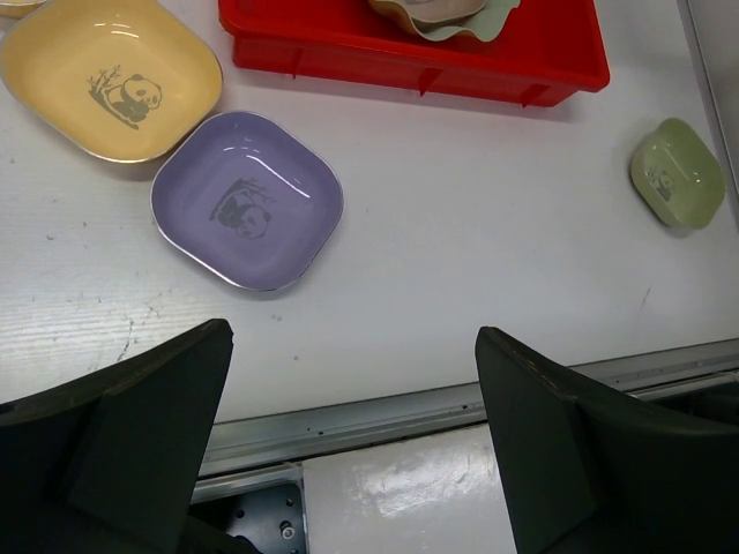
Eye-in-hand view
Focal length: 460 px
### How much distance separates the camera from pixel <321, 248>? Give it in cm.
44 cm.

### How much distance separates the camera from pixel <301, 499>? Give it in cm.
38 cm.

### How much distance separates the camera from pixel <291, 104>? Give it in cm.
45 cm.

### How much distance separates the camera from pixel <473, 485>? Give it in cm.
44 cm.

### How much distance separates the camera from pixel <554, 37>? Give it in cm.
57 cm.

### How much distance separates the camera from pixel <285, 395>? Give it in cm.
40 cm.

